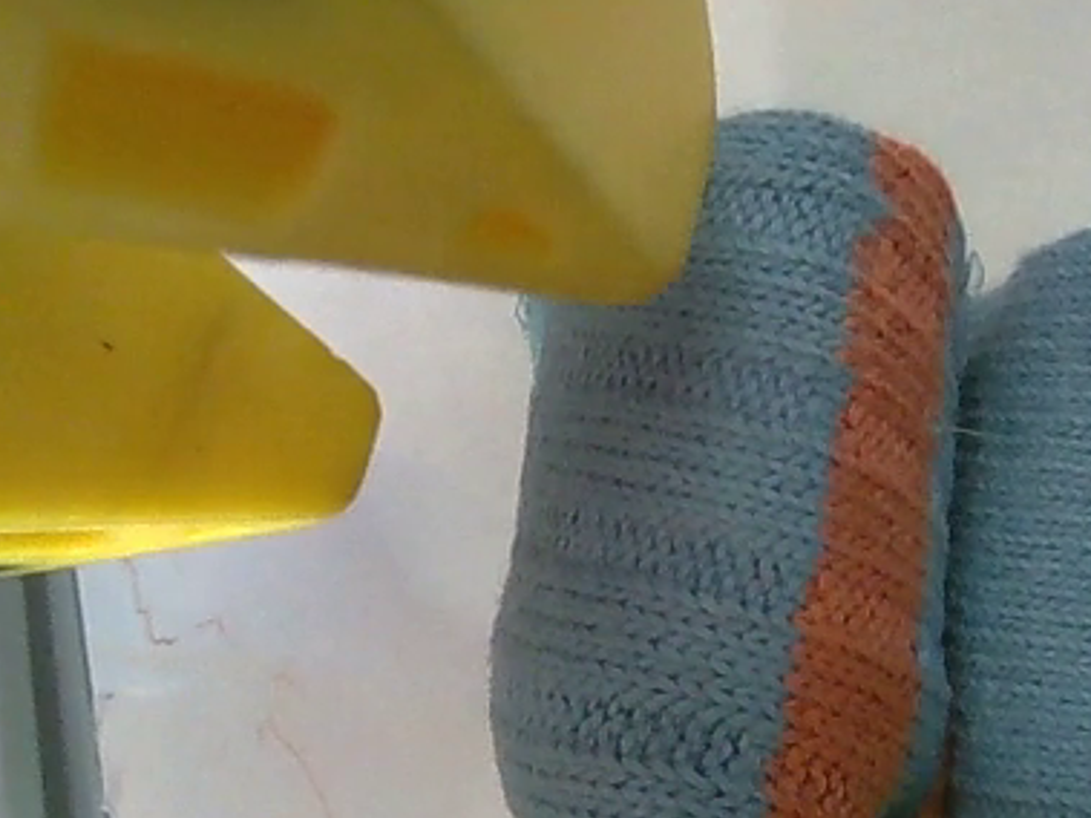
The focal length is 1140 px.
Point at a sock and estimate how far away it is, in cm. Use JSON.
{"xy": [718, 669], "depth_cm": 7.3}
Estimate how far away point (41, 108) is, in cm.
4.1
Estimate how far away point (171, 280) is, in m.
0.105
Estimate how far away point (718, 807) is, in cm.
7.1
